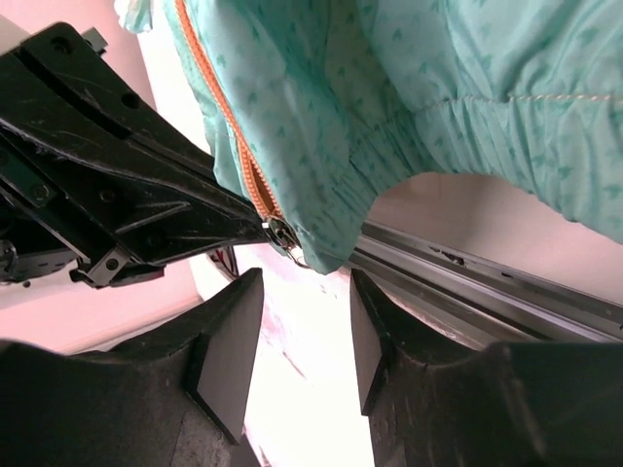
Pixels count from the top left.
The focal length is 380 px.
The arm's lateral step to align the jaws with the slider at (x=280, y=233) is 0.7 centimeters left.
